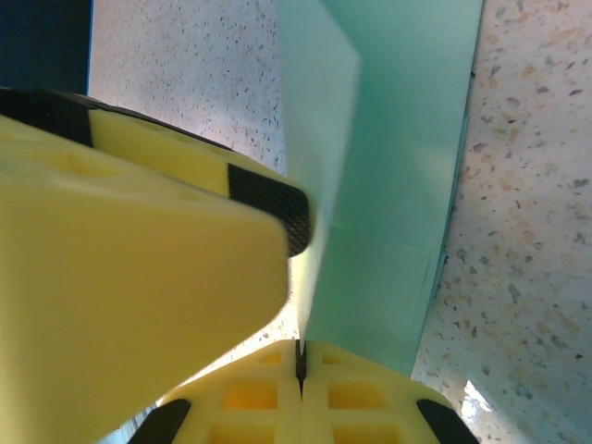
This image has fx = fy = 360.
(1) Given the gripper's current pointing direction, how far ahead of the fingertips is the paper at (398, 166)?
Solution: Approx. 0.038 metres
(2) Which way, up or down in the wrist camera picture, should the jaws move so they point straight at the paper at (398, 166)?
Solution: Up
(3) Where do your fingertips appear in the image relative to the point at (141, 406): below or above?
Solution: Above
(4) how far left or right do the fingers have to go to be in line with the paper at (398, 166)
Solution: 0.029 metres right
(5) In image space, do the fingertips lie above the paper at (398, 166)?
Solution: No
